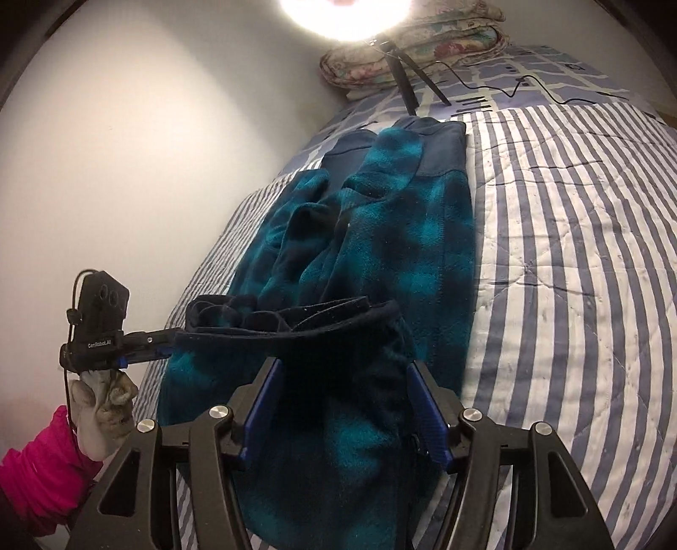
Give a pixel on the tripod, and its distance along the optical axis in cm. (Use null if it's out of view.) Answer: column 406, row 85, 39.6 cm
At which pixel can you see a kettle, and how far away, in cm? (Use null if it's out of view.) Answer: null
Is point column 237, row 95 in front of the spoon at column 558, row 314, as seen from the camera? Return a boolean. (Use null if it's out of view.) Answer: null
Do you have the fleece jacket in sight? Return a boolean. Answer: true
